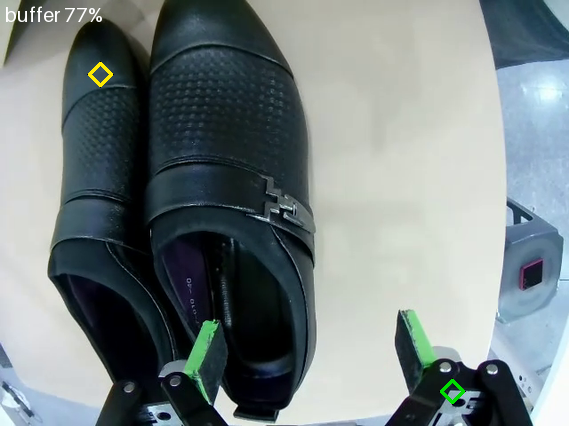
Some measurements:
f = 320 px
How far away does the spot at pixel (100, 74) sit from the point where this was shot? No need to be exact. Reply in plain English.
The distance between the lens and the spot at pixel (100, 74) is 17 centimetres.

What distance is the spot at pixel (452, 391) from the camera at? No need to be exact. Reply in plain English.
The scene depth at the spot at pixel (452, 391) is 8 centimetres.

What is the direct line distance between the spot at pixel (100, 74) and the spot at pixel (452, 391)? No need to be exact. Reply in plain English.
The distance from the spot at pixel (100, 74) to the spot at pixel (452, 391) is 24 centimetres.

